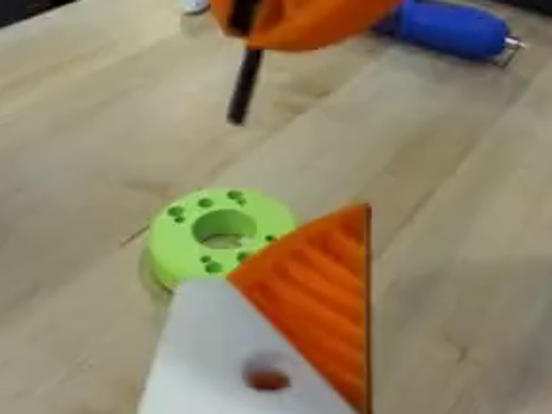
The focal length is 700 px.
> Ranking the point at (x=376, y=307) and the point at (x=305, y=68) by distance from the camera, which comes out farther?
It would be the point at (x=305, y=68).
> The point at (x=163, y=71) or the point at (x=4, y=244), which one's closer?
the point at (x=4, y=244)
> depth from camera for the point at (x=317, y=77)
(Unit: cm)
Its depth is about 63 cm.
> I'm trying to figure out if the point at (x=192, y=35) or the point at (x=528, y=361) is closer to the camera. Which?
That would be the point at (x=528, y=361).
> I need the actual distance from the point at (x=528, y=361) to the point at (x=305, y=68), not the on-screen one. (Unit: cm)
That's roughly 36 cm.
